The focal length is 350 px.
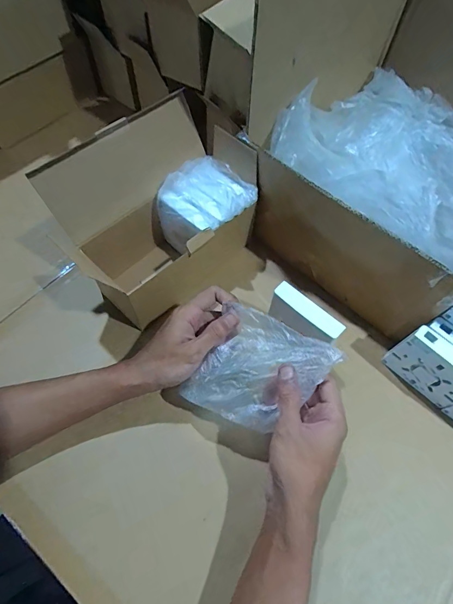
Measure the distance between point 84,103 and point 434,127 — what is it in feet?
1.906

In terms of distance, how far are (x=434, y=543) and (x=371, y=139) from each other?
1.486ft

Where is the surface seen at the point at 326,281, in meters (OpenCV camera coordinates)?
(0.137, -0.028, 0.480)

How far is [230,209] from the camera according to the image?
0.428m

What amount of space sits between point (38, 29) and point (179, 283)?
17.33 inches

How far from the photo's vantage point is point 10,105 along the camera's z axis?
22.26 inches

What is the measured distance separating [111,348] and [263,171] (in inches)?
11.81

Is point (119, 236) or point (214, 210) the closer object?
point (214, 210)

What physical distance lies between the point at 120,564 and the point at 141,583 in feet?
0.087

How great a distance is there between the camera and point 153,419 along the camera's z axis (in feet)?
1.343

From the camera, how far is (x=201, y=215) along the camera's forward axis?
434mm

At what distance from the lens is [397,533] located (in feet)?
1.219

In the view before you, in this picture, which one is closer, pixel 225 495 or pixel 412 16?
pixel 225 495

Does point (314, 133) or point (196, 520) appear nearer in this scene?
point (196, 520)

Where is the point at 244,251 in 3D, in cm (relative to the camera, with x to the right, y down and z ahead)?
(2.7, -7.6, 52.8)

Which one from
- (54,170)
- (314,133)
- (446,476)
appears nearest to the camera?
(54,170)

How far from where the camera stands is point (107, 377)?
36.4 cm

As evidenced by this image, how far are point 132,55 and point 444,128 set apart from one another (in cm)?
49.0

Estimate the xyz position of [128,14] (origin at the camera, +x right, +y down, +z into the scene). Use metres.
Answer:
(-0.140, -0.412, 0.503)

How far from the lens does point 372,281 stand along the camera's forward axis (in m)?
0.419

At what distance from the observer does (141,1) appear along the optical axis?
0.486 meters

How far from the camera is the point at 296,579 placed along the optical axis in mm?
280

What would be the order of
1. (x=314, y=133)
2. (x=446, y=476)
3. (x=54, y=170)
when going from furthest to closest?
(x=314, y=133) > (x=446, y=476) > (x=54, y=170)
